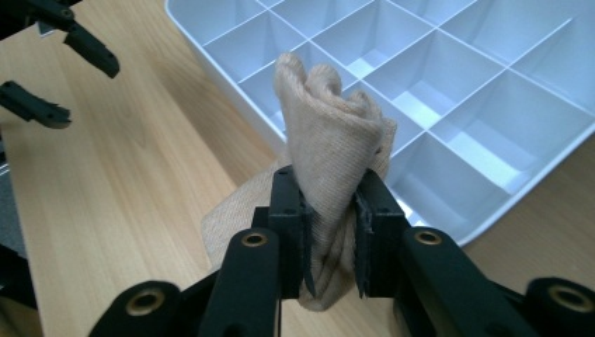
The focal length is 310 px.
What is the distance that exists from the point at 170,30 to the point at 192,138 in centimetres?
18.2

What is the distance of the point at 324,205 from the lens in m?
0.08

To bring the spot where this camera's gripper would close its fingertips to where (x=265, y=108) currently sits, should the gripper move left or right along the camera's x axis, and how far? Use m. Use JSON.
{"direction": "left", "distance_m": 0.037}

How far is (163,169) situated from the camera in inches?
11.03

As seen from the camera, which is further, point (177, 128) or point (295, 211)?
point (177, 128)

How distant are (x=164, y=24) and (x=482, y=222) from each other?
0.41 meters

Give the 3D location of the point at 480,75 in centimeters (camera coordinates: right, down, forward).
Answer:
(13.9, -7.1, 22.9)

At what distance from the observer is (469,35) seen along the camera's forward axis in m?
0.28

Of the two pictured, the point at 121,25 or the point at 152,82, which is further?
the point at 121,25

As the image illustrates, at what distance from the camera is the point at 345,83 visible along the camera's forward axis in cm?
23.8

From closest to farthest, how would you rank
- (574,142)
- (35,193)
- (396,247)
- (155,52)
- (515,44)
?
(396,247), (574,142), (515,44), (35,193), (155,52)

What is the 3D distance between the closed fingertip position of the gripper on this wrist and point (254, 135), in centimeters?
18.1

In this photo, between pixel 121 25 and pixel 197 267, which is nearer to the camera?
pixel 197 267

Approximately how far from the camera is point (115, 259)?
0.799 ft

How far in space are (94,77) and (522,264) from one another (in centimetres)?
45.4

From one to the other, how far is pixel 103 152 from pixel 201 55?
148mm

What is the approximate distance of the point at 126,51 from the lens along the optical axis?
0.38 metres

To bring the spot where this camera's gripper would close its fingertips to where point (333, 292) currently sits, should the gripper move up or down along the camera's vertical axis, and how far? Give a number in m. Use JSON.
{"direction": "down", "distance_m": 0.031}

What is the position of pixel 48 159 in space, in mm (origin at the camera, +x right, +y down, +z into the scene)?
(-252, -9, 307)

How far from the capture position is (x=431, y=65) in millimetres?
263

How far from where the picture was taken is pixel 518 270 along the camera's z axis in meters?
0.20

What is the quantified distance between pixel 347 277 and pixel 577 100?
0.28m

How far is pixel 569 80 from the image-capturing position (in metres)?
0.25

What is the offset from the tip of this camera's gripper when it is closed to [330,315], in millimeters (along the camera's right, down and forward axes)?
(13, 91, 90)

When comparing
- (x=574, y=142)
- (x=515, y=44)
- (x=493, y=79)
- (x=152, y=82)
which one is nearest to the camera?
(x=574, y=142)

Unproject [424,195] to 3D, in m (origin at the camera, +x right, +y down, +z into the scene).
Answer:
(0.096, 0.021, 0.229)
